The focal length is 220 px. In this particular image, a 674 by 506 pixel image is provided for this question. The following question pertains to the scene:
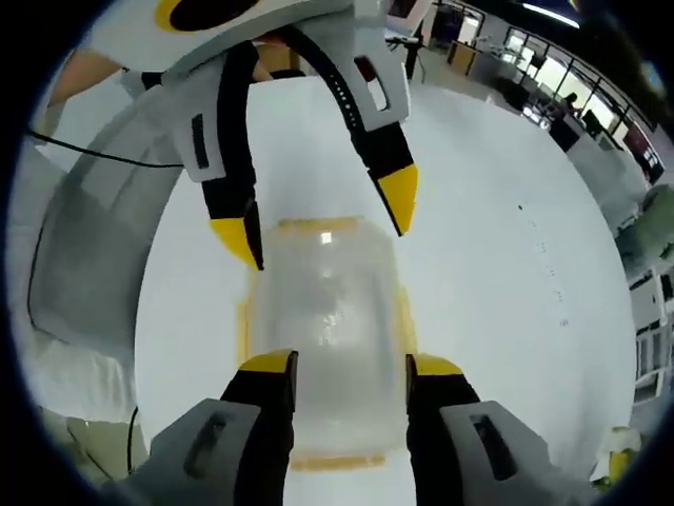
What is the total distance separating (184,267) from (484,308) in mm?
355

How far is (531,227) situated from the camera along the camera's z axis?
10.87 inches

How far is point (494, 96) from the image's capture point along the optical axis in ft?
8.223

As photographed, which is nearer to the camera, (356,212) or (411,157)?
(411,157)

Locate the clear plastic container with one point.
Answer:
[329, 306]

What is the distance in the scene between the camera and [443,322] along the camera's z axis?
20.8 cm

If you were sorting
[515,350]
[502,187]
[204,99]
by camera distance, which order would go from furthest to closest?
1. [502,187]
2. [515,350]
3. [204,99]

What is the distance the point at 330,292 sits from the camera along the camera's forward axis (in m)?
0.217

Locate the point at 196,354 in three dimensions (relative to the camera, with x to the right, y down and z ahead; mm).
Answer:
(-154, 101, 176)

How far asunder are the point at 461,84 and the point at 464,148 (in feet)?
12.048

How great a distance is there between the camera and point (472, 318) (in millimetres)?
209

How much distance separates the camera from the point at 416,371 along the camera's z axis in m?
0.086

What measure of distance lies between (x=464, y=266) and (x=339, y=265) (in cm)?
14.7

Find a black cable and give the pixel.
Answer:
(84, 151)

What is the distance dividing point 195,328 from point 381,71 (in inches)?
10.25

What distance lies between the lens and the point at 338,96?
0.248ft

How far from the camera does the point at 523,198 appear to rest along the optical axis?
1.001 feet

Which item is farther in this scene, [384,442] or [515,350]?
[515,350]

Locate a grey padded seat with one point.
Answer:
(90, 253)

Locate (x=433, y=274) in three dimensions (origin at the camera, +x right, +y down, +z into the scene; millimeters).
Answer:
(96, 19, 231)
